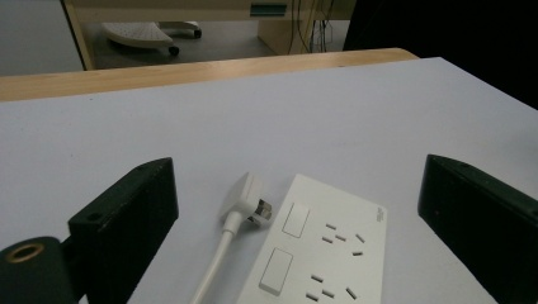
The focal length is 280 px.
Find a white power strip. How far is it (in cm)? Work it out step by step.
Location: (320, 253)
Endpoints: (266, 239), (383, 248)
Apparent span = √((383 - 266)² + (248 - 239)²) = 117 px
True span ≈ 8.7 cm
Distance from the camera = focal length · true span / apparent span = 280 · 8.7 / 117 = 20.8 cm
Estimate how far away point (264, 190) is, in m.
0.26
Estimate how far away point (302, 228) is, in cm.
20.6
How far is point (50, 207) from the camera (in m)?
0.21
